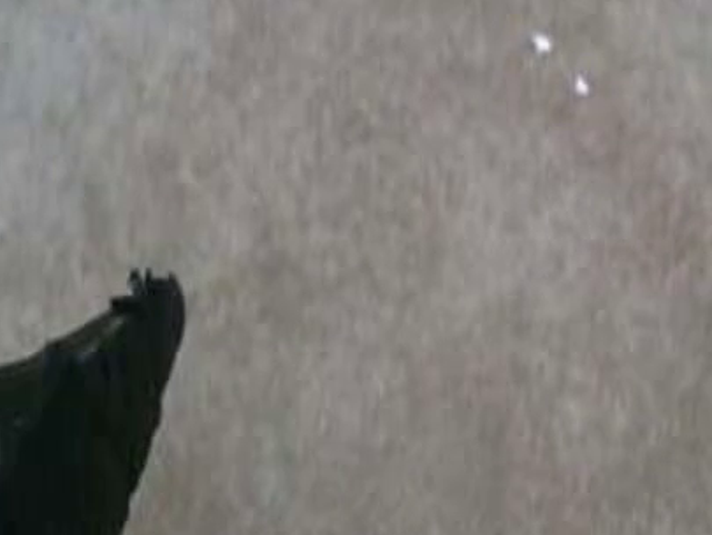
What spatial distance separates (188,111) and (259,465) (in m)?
0.14

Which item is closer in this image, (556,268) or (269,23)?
(556,268)

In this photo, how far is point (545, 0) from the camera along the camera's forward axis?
1.373ft

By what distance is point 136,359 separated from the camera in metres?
0.11

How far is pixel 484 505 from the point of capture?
28.4 centimetres

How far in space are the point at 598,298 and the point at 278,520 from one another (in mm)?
137

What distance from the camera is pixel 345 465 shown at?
0.972ft

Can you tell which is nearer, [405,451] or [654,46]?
[405,451]

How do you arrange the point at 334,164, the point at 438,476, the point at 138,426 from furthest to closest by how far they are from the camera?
the point at 334,164, the point at 438,476, the point at 138,426

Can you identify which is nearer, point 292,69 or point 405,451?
point 405,451

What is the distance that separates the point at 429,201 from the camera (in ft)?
1.17

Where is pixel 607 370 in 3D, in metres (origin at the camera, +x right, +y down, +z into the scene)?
(0.094, 0.029, 0.307)

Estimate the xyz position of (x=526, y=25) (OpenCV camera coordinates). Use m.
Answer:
(0.084, -0.088, 0.410)

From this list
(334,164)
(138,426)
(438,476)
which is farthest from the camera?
(334,164)

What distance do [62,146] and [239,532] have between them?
16.9 centimetres

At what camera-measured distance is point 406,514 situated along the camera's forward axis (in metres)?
0.28

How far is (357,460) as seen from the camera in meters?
0.30

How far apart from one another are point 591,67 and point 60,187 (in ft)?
0.78

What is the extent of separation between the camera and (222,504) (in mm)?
293

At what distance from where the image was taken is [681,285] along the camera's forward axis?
0.32 m

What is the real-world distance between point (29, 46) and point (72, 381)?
1.171 ft

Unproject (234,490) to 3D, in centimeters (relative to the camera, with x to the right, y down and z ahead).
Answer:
(-3.9, 5.7, 29.6)
